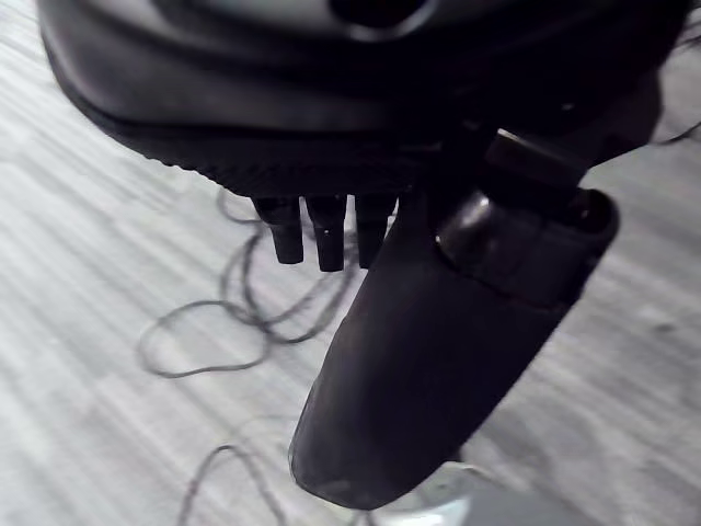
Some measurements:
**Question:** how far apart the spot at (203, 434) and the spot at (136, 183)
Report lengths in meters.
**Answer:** roughly 0.603 meters

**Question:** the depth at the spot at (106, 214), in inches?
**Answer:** roughly 30.5 inches

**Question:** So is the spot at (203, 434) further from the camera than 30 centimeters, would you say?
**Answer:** yep

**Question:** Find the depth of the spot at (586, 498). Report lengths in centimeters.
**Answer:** roughly 50.7 centimeters

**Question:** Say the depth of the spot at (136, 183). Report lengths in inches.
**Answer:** roughly 31.4 inches

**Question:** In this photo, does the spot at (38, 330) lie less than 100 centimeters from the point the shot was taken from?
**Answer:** yep

